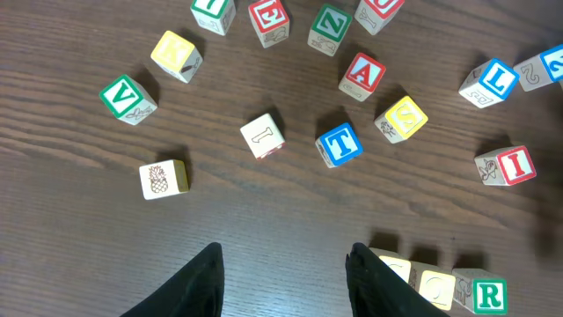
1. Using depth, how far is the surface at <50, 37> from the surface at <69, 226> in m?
0.191
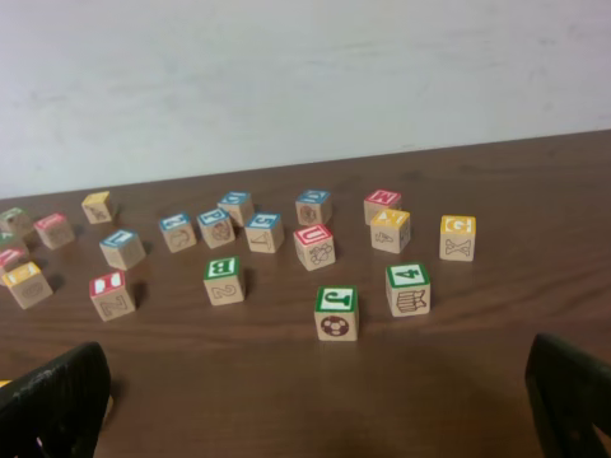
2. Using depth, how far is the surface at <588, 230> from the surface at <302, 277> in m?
0.279
